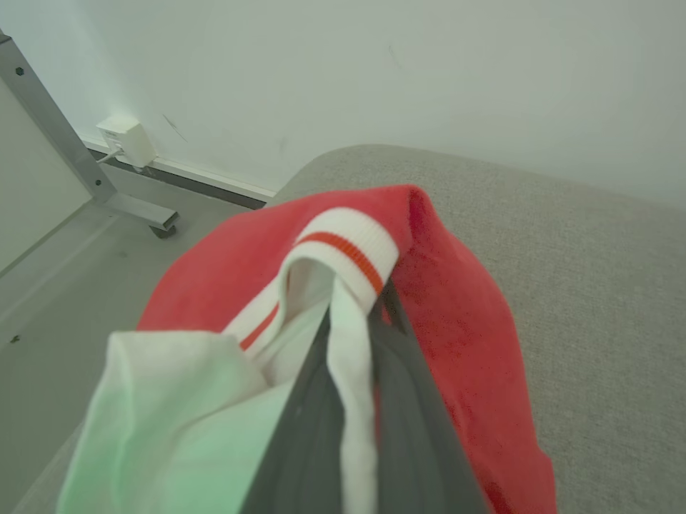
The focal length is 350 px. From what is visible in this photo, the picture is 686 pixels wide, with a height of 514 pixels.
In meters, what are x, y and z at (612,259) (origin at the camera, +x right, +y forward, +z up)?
(0.199, 0.243, -0.002)

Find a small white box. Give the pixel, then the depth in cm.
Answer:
(126, 139), 78.8 cm

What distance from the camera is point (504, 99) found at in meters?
0.41

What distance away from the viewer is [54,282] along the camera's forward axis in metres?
0.81

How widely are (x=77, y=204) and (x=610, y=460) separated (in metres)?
0.97

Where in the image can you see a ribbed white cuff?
[351, 250]

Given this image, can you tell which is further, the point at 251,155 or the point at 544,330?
the point at 251,155

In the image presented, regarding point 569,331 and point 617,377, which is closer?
point 617,377

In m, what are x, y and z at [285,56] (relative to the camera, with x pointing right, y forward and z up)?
(-0.080, 0.498, 0.281)

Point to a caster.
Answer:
(163, 233)

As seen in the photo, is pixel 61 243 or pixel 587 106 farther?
pixel 61 243

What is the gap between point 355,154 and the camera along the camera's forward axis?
385mm

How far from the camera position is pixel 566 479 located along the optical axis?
0.15 meters

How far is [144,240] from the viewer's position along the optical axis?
87.7 cm

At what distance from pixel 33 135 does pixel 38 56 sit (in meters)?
0.23

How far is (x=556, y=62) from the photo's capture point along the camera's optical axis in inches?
14.13

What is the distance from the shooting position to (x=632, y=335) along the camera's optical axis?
197 millimetres

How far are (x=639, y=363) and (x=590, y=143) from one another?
30.5cm

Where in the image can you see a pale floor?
(8, 358)

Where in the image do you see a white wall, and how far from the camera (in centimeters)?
(473, 86), 41.1 centimeters

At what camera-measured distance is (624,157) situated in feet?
1.25

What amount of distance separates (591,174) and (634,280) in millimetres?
238
